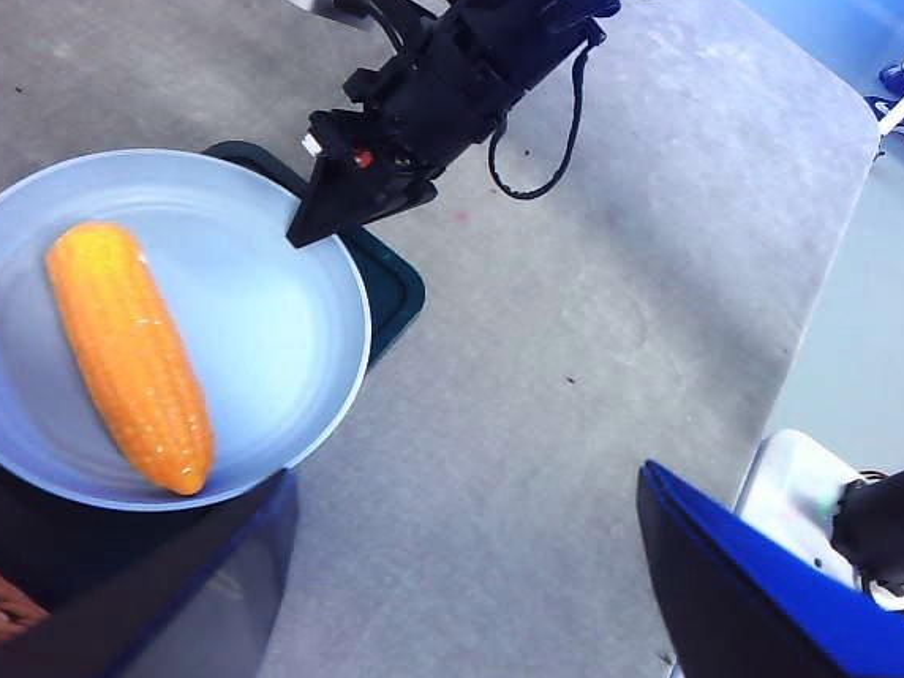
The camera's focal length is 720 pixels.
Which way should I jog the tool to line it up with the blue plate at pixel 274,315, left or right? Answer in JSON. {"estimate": "left"}
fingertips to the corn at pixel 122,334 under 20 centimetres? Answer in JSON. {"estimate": false}
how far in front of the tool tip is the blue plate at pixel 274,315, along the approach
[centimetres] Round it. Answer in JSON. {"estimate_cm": 27}
